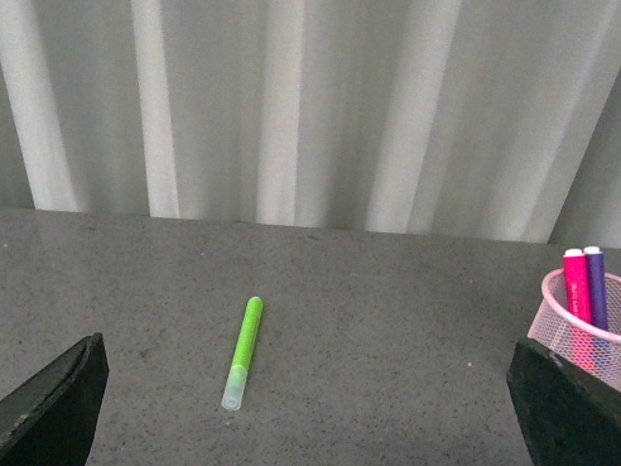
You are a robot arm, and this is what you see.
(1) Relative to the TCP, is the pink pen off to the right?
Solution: Yes.
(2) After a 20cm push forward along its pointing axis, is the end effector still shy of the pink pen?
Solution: Yes.
